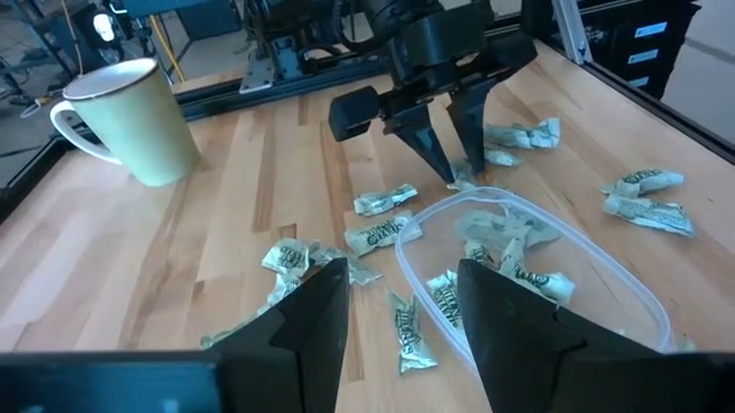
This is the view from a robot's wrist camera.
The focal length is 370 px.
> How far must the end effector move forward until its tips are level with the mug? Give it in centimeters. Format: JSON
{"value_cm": 27.2}
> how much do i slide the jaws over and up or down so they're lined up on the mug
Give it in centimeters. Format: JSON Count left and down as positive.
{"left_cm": 25.2, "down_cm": -3.5}
